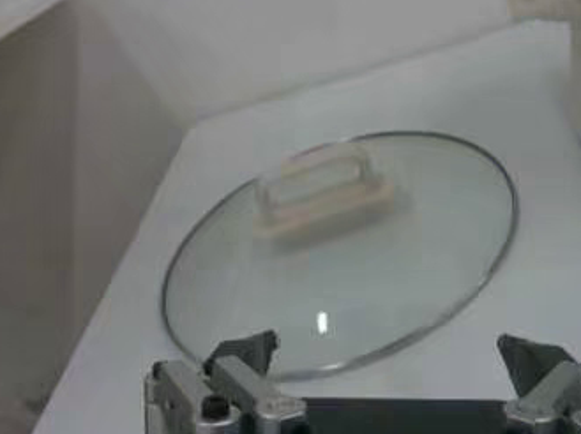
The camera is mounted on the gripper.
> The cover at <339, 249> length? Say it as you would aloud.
Two hundred seventy-three millimetres.
